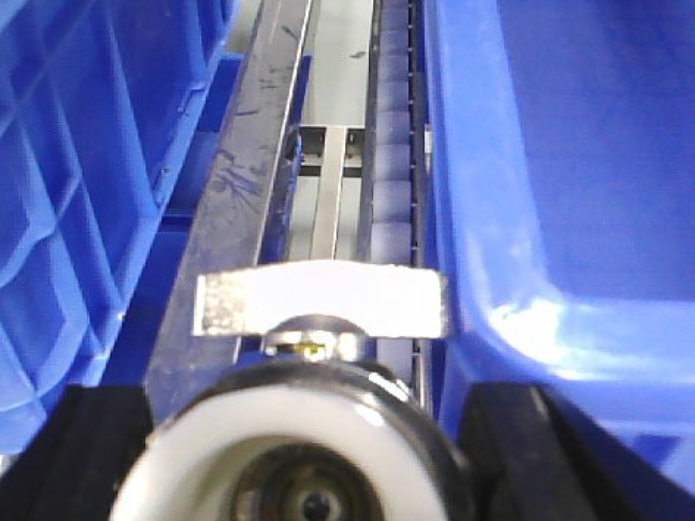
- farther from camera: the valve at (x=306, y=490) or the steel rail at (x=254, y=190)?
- I'd go with the steel rail.
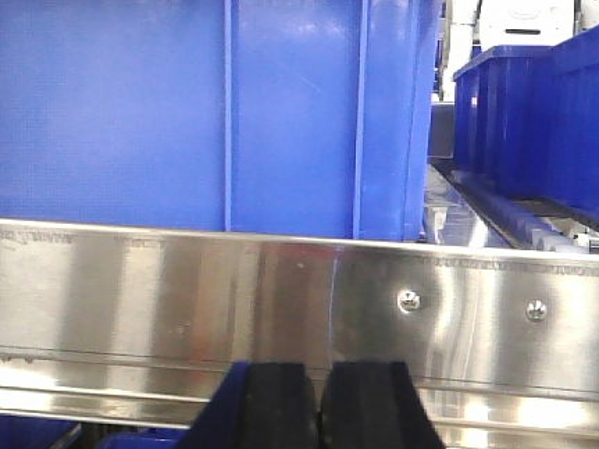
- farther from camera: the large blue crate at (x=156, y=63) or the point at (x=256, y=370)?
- I'd go with the large blue crate at (x=156, y=63).
